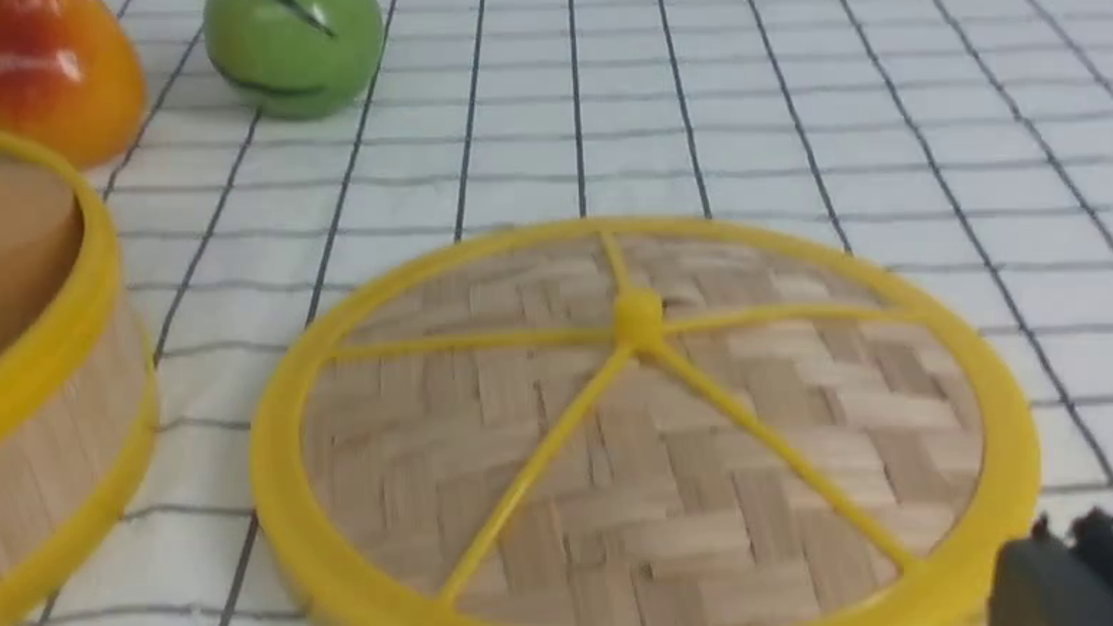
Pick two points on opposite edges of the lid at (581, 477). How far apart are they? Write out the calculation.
True span ≈ 21.2 cm
Edge pixels: (250, 466), (1038, 494)
Apparent span = √((1038 − 250)² + (494 − 466)²) = 788 px
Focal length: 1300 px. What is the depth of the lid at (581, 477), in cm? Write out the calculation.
Depth = focal length × true span ÷ apparent span = 1300 × 21.2 ÷ 788 = 35.0 cm
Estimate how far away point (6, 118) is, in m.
0.522
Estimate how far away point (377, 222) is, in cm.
50.9
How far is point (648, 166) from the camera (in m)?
0.542
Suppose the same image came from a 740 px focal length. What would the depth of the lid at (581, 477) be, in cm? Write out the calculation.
Depth = focal length × true span ÷ apparent span = 740 × 21.2 ÷ 788 = 19.9 cm
